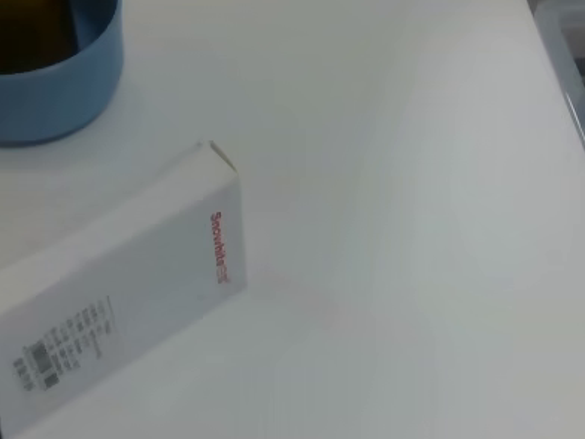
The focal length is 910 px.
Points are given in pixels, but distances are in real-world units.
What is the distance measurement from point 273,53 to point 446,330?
0.21 meters

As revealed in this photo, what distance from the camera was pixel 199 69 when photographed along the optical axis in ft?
1.78

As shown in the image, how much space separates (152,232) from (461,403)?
16.4cm

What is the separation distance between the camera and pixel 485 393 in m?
0.42

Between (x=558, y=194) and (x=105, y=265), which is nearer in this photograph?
(x=105, y=265)

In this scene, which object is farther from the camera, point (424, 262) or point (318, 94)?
point (318, 94)

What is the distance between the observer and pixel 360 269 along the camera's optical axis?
46.2 centimetres

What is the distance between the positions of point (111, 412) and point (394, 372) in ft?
0.43

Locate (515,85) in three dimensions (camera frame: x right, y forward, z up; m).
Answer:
(0.137, 0.559, 0.082)

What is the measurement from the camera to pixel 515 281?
0.47 m

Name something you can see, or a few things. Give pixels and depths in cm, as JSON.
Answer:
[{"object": "white box", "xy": [70, 309], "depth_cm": 36.7}]

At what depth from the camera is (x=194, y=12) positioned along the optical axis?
57.5 cm

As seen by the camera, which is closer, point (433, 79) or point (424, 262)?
point (424, 262)

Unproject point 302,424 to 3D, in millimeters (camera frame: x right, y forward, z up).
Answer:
(4, 405, -92)

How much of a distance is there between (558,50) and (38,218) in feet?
1.12

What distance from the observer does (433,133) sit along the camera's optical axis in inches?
20.76

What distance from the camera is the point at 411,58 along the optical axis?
566mm

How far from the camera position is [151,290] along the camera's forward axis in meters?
0.40
